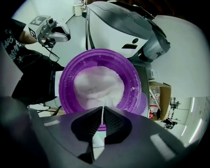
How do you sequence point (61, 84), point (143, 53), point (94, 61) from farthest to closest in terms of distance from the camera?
point (143, 53) > point (94, 61) > point (61, 84)

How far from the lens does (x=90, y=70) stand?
0.137m

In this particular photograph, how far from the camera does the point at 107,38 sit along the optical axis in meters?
0.256

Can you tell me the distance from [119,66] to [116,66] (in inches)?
0.42

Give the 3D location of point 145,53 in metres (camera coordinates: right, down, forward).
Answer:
(0.633, -0.459, 0.572)

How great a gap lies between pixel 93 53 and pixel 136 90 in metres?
0.128

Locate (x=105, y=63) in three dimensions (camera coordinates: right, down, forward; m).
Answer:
(0.002, -0.056, 0.137)

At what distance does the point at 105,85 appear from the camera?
0.488 ft

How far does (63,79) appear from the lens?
0.075 meters

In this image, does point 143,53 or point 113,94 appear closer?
point 113,94

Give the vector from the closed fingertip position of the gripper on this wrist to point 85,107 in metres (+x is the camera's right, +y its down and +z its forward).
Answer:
(-0.043, 0.014, 0.016)

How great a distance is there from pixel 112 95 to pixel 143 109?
321 millimetres

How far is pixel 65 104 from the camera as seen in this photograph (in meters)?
0.073

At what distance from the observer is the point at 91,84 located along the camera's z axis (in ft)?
0.432

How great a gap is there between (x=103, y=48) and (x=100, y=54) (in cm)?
31.4

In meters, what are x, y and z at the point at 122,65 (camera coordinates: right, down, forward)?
(0.046, -0.043, 0.119)

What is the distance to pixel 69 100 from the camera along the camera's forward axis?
89mm

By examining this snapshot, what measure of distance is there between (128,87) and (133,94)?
28 mm

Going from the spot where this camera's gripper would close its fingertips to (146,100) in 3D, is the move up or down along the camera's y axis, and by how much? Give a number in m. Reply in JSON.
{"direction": "down", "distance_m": 0.079}

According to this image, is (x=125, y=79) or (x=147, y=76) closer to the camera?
(x=125, y=79)

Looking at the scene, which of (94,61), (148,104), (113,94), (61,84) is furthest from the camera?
(148,104)

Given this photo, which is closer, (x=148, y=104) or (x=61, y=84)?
(x=61, y=84)

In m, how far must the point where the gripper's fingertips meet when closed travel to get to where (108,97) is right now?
0.048

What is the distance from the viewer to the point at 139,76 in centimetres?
30.7

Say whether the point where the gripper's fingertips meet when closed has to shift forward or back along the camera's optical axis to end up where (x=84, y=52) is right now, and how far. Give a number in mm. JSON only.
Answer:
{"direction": "back", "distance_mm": 22}

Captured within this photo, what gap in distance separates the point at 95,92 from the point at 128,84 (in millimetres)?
96

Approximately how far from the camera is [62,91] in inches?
2.87
